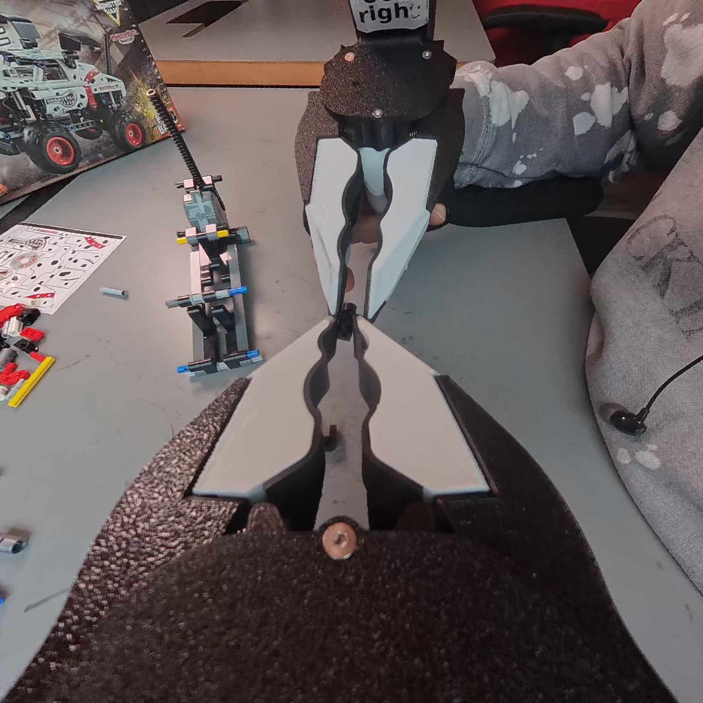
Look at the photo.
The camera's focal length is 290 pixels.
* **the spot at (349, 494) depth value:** 17 cm
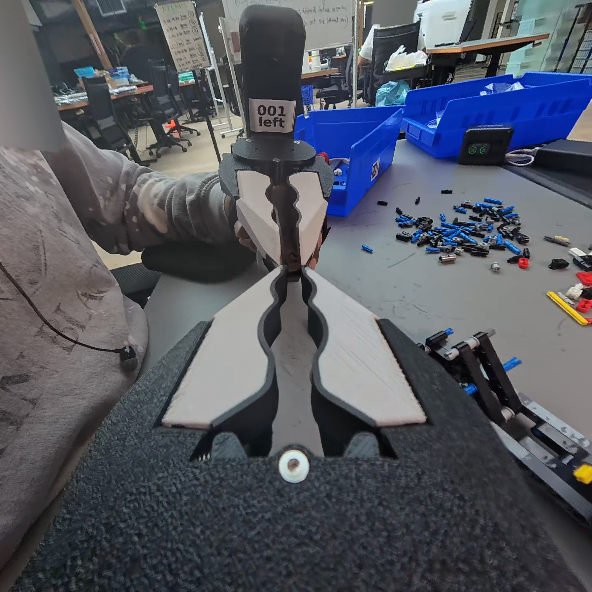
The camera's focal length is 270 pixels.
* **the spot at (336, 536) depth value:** 4 cm
